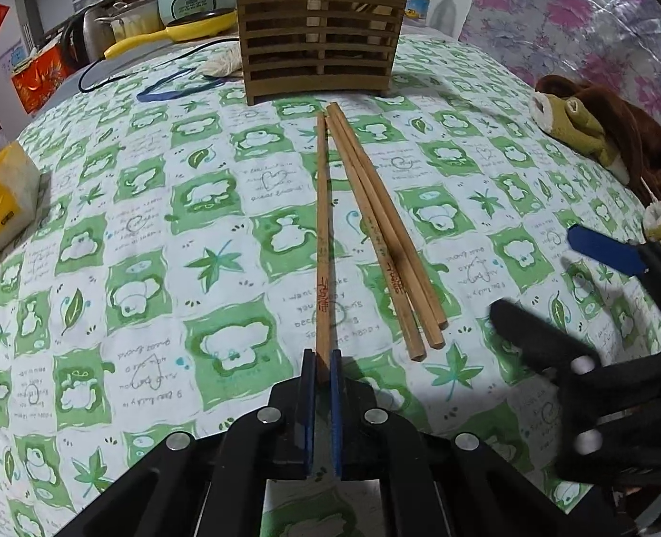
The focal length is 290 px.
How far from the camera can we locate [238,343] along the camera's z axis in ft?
0.410

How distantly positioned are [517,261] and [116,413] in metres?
0.244

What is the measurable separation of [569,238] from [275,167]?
0.201m

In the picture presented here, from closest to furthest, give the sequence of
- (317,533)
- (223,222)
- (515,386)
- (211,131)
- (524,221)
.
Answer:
(317,533), (515,386), (223,222), (524,221), (211,131)

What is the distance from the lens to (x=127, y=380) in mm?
108

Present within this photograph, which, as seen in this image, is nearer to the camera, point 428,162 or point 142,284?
point 142,284

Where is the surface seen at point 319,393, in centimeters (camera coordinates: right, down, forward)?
(-0.4, 5.3, 11.6)

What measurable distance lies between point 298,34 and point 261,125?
90 mm

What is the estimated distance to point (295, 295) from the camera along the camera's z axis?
14.0cm

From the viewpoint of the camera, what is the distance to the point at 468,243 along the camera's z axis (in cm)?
16.7

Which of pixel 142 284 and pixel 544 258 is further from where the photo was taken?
pixel 544 258

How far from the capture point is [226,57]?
9.84 inches

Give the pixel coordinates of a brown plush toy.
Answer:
[607, 136]

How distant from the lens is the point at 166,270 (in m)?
0.140

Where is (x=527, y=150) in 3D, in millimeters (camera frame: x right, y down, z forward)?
(207, -127, 239)

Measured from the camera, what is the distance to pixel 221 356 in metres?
0.121

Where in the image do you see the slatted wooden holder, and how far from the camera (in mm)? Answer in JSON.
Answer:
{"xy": [321, 41], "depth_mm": 197}

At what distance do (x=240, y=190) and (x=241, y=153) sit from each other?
40 millimetres

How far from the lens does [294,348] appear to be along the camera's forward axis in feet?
0.416

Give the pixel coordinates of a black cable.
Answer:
[80, 82]

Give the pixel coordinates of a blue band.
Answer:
[169,87]
